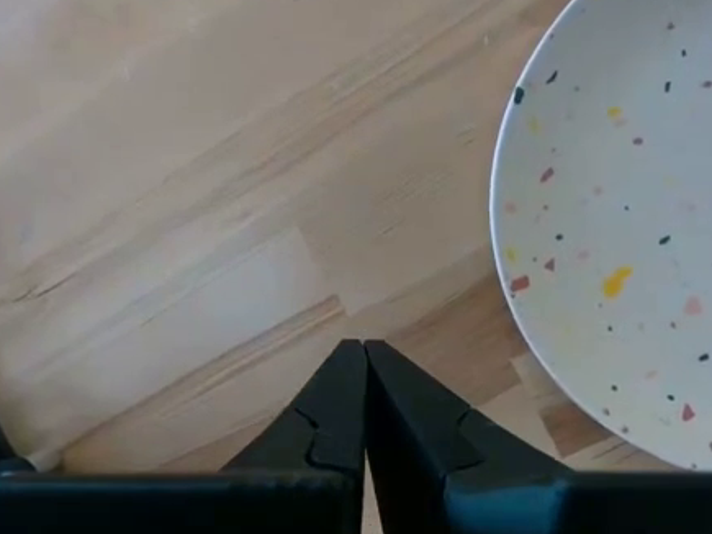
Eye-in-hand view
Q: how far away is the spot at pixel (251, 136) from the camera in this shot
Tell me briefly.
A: Approximately 20.6 cm.
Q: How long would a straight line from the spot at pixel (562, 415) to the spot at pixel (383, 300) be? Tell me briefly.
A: Around 7.9 cm.
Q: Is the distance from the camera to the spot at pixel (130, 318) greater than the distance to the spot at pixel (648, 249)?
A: Yes
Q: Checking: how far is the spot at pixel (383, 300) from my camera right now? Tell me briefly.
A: 20.6 cm, roughly.
